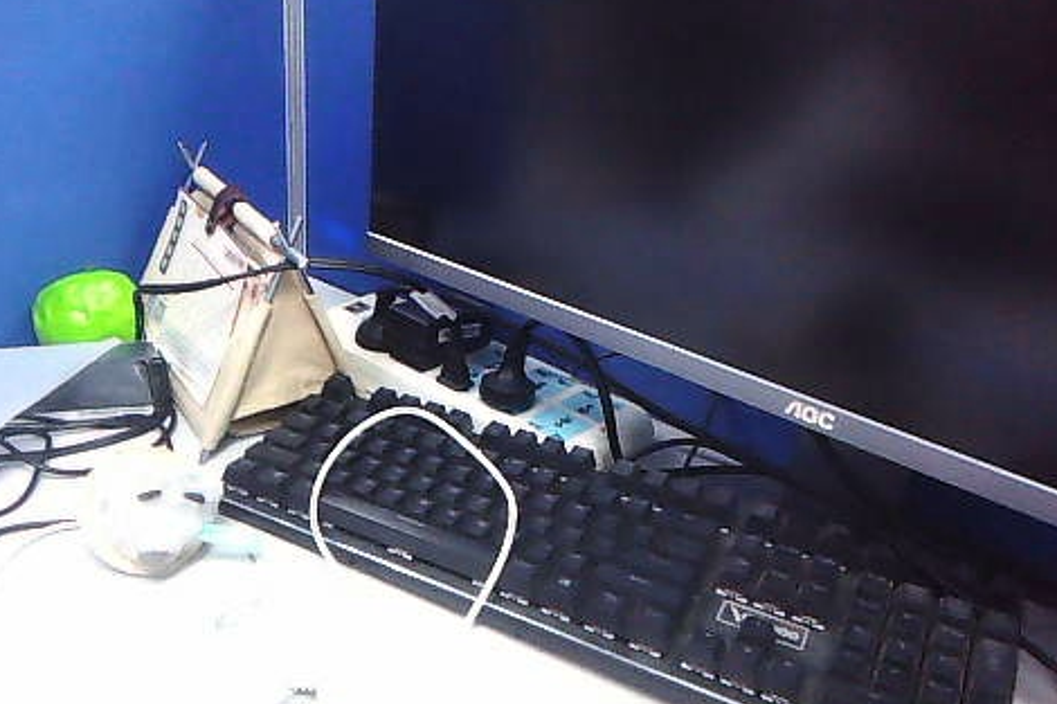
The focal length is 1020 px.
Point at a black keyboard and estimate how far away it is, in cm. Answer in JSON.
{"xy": [745, 608], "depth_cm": 52.1}
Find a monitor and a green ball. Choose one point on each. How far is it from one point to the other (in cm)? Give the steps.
Monitor: pixel (738, 68), depth ≈ 47.3 cm
Green ball: pixel (79, 307), depth ≈ 74.3 cm
Gap across the image ≈ 40.1 cm
Depth gap = 74.3 − 47.3 = 27.0 cm
Straight-line distance = √(gap across the image² + depth gap²) = √(40.1² + 27.0²) = 48.3 cm
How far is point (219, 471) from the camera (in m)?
0.681
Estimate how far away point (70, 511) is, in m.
0.639
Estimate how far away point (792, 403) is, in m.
0.506
